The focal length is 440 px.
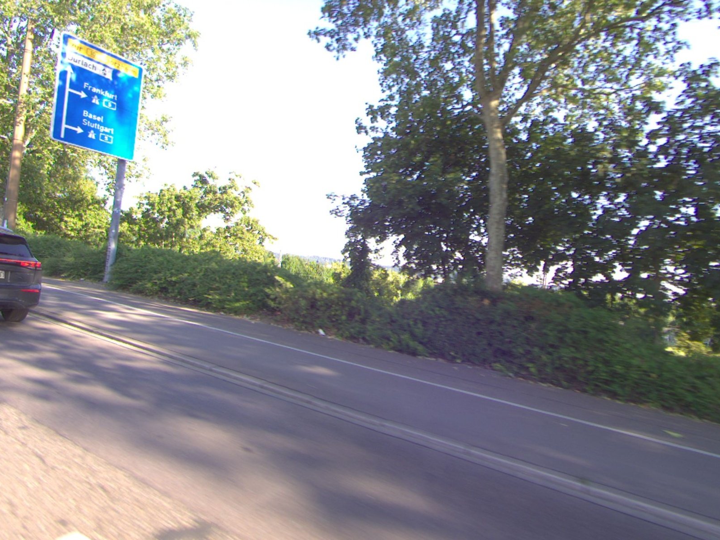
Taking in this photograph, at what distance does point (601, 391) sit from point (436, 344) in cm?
318

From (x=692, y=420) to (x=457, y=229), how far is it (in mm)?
6657

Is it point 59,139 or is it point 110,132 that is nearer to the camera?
point 59,139

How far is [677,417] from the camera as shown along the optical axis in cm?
662

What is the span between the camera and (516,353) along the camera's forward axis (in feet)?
27.2

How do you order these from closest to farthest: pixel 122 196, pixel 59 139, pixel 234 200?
pixel 59 139
pixel 234 200
pixel 122 196

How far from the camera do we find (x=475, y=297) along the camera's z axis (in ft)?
31.5

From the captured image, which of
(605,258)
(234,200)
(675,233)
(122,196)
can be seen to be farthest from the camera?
(122,196)

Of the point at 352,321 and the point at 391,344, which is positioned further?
the point at 352,321

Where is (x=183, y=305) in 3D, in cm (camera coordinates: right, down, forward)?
(-535, 105, 1380)

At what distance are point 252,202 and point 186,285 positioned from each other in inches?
556

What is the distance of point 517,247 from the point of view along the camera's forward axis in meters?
14.0

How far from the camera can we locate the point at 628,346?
7.38 m

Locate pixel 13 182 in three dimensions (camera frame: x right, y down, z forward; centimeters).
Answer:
(-1629, -397, 2190)

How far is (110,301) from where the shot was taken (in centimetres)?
1279

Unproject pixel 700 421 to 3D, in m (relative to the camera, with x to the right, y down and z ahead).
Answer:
(5.23, 2.24, 6.50)

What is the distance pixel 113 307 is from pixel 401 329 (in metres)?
7.44

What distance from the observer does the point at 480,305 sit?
941 centimetres

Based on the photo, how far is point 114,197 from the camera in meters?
28.3

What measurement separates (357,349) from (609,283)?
6002 mm

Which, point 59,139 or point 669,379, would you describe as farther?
point 59,139

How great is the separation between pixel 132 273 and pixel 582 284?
13.6 metres

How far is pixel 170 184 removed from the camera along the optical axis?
113 feet
